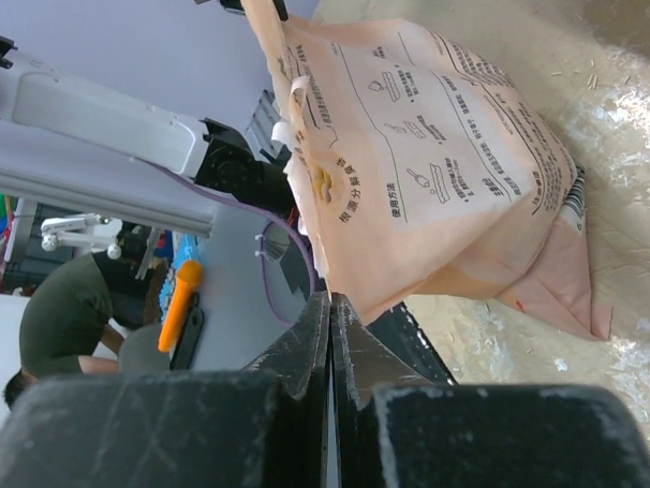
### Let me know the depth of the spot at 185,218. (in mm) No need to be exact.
About 868 mm from the camera.

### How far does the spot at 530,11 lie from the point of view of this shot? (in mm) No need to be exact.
328 mm.

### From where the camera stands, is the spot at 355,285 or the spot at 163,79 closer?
The spot at 355,285, by the look of it.

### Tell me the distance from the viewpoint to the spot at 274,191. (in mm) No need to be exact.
It's about 541 mm away.

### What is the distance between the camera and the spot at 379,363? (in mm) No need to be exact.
It's about 83 mm away.

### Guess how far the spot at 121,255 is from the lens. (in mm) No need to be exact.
1584 mm from the camera.

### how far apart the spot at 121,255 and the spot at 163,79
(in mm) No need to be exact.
Straight line: 1047 mm.

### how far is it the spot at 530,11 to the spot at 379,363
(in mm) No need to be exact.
About 355 mm.

